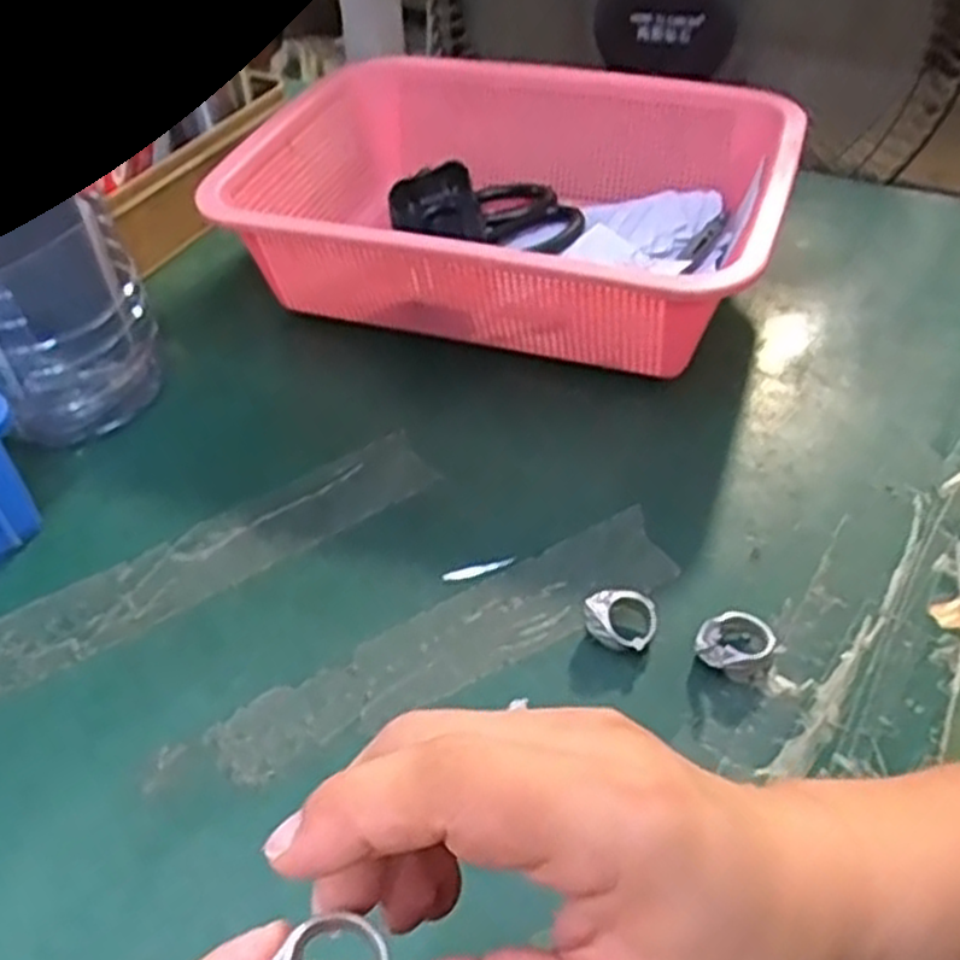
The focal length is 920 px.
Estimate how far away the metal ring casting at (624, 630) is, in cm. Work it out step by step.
Opposite edges: (584, 621), (657, 621)
Physical size: about 2.9 cm
Size in pixels = 657 - 584 = 73 px
Depth = focal length * physical size / size in pixels = 920 * 2.9 / 73 = 36.5 cm
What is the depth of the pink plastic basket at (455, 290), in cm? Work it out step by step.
Opposite edges: (218, 164), (768, 264)
Physical size: about 32.8 cm
Size in pixels = sqrt((768 - 218)^2 + (264 - 164)^2) = 559 px
Depth = focal length * physical size / size in pixels = 920 * 32.8 / 559 = 54.0 cm
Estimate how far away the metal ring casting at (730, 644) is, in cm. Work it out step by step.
Opposite edges: (695, 640), (776, 640)
Physical size: about 3.2 cm
Size in pixels = 776 - 695 = 81 px
Depth = focal length * physical size / size in pixels = 920 * 3.2 / 81 = 36.3 cm
